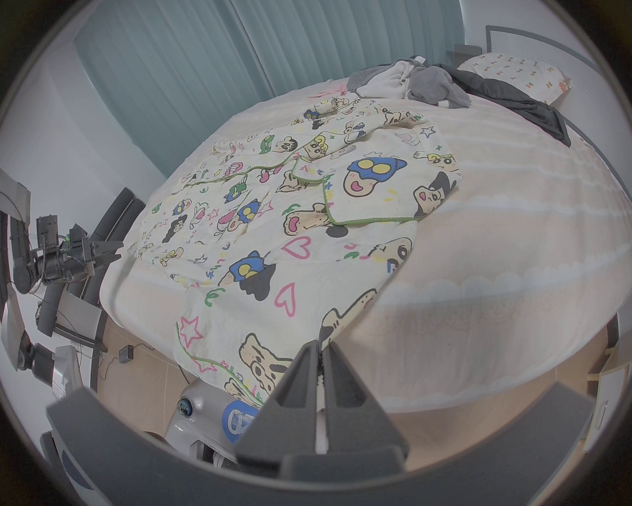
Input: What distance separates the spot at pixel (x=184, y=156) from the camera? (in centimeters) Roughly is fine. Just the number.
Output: 149
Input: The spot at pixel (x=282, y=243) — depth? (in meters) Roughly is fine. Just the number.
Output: 0.14
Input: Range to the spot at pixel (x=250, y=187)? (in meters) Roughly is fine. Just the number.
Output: 0.23
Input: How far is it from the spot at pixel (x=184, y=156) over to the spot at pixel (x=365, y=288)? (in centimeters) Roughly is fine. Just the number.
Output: 236
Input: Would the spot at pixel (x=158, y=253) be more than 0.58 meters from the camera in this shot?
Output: Nope
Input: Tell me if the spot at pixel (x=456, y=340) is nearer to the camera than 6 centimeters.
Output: Nope
